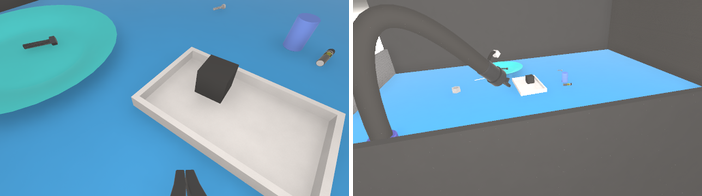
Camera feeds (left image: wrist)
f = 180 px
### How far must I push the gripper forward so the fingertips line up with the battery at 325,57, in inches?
5.0 in along the approach axis.

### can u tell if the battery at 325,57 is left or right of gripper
I'm going with right.

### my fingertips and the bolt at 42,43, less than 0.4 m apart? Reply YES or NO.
YES.

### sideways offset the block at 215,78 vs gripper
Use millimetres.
Just about 37 mm right.

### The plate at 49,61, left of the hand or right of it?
Easy: left.

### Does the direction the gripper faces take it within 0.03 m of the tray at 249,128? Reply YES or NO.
NO.

